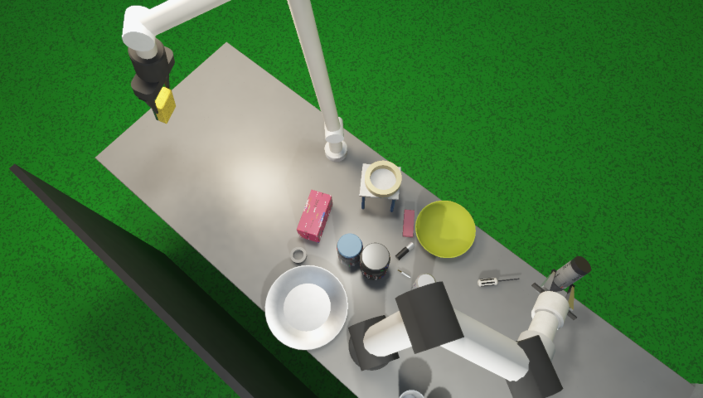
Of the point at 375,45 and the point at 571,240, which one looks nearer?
the point at 571,240

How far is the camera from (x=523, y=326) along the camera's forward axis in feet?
4.208

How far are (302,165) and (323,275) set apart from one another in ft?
1.218

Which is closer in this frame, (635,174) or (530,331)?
(530,331)

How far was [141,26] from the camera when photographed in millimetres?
830

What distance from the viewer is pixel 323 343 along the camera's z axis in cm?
125.1

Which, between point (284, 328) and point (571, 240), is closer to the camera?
point (284, 328)

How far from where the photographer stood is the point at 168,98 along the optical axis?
112.5cm

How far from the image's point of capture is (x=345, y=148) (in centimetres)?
144.8

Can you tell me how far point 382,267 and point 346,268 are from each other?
0.167 metres

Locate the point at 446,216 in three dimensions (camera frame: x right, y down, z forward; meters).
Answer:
(0.293, 0.055, 1.395)

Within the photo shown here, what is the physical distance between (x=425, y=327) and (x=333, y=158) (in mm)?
767

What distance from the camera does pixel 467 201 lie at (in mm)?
2347

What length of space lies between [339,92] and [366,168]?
54.32 inches

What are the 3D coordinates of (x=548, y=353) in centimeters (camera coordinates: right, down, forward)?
(39.4, 30.9, 90.4)

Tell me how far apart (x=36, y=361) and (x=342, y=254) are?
1.771 m

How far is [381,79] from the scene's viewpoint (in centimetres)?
261.8

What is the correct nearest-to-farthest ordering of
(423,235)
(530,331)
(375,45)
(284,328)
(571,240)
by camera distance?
(530,331)
(284,328)
(423,235)
(571,240)
(375,45)

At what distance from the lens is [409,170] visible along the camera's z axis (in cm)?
241.3

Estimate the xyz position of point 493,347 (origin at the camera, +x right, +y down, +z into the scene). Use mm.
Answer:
(264, 275, 839)

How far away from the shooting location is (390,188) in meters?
1.268

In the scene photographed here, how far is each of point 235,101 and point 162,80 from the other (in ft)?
1.811

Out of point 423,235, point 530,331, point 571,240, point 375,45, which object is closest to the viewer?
point 530,331
